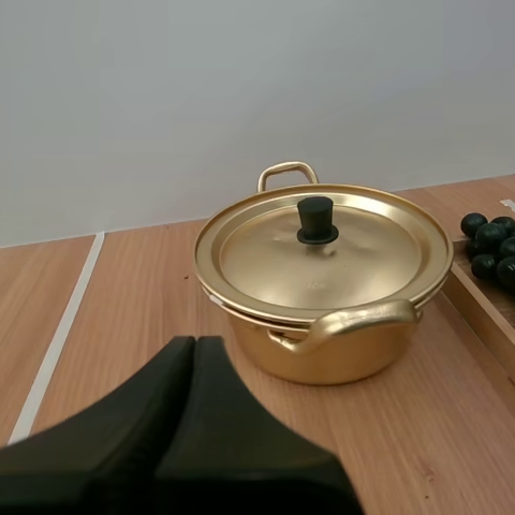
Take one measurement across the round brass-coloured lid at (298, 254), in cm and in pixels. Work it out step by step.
True size ≈ 16.6 cm
Edges: (197, 274), (441, 228)
Size in the image = √((441 − 197)² + (274 − 228)²) = 248 px
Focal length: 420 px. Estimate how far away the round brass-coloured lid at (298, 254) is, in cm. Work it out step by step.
Distance = focal length × true size / size in the image = 420 × 16.6 / 248 = 28.1 cm
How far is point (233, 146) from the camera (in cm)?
45.3
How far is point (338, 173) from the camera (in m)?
0.480
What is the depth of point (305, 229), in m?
0.278
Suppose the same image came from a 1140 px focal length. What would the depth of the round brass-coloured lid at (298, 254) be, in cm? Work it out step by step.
Distance = focal length × true size / size in the image = 1140 × 16.6 / 248 = 76.3 cm
